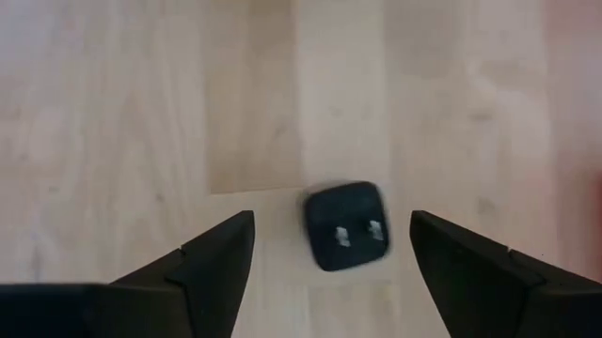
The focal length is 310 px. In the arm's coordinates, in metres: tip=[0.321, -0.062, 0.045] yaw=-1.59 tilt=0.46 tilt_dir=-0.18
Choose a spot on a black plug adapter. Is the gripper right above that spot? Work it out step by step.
Black plug adapter: pixel (345, 226)
Where the gripper would land: (329, 221)
Error right in the image ~ 0.006 m
Error up in the image ~ -0.002 m
Image right, in the arm's axes = (cos(yaw), sin(yaw)) = (cos(-1.59), sin(-1.59)) = (-0.019, -1.000)
Image up, in the arm's axes = (-sin(yaw), cos(yaw)) = (1.000, -0.019)
Move = error right * image right + error up * image up = 0.006 * (-0.019, -1.000) + (-0.002) * (1.000, -0.019) = (-0.002, -0.006) m
Target = tip + move = (0.321, -0.062) + (-0.002, -0.006) = (0.319, -0.068) m
Distance to move = sqrt((-0.002)**2 + (-0.006)**2) = 0.006 m
Lined up (within 0.02 m)? 0.006 < 0.02, so yes
